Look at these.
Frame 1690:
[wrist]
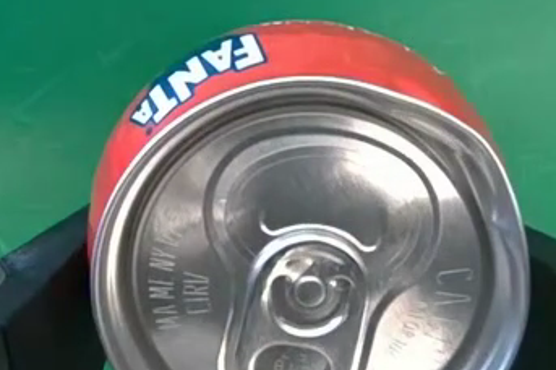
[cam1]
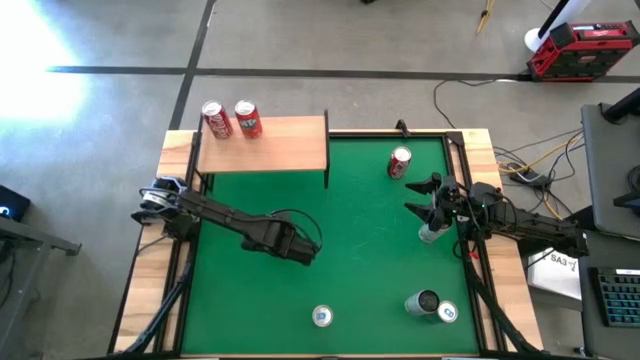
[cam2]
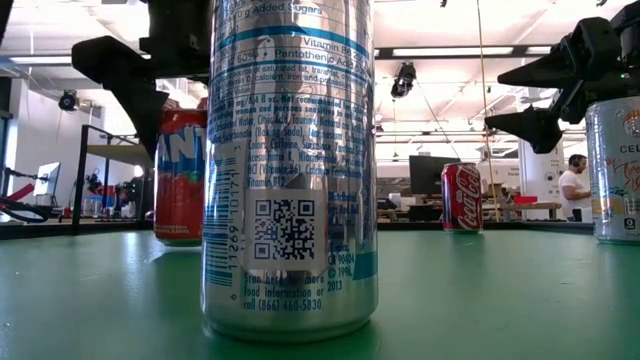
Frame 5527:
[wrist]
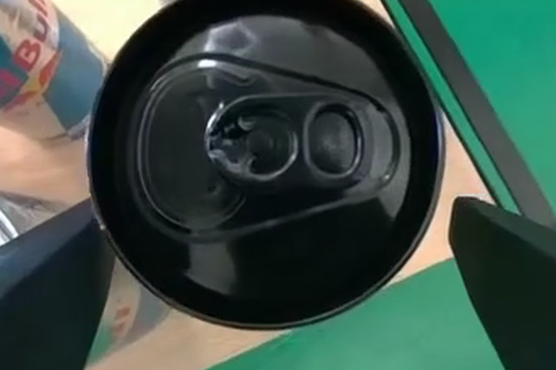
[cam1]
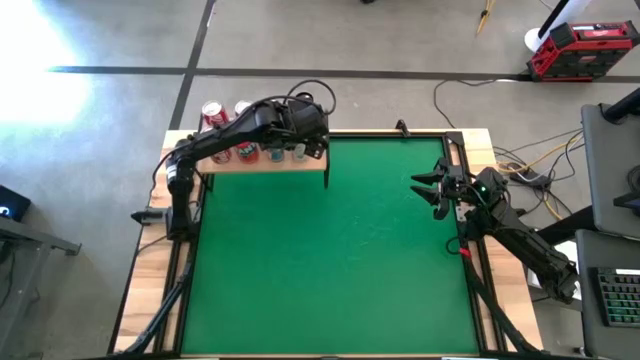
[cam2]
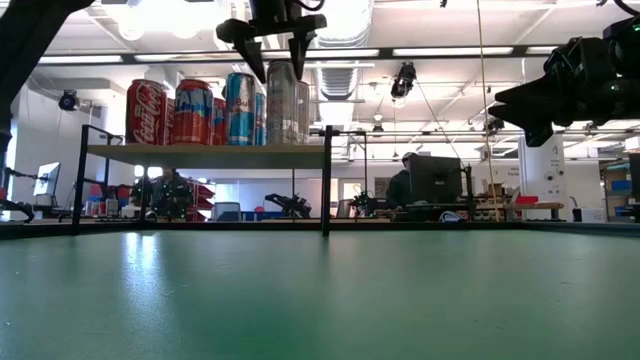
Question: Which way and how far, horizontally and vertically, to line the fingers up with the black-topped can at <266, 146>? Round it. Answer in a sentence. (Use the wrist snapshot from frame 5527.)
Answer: The horizontal and vertical correction to target the black-topped can at <266, 146> is 1 cm left and 2 cm up.

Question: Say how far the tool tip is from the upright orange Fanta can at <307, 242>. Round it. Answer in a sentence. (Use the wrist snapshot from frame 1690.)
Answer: The upright orange Fanta can at <307, 242> sits 4 cm from the gripper's fingertips.

